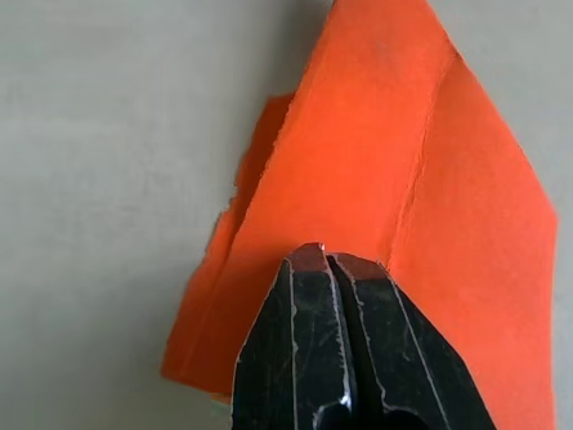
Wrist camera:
[INFO] the surface at (192, 77) z-depth: 136 mm
[INFO] farther from viewpoint the surface at (572, 415) vs the surface at (184, 1): the surface at (184, 1)
[INFO] viewer distance to the surface at (229, 79): 139 mm
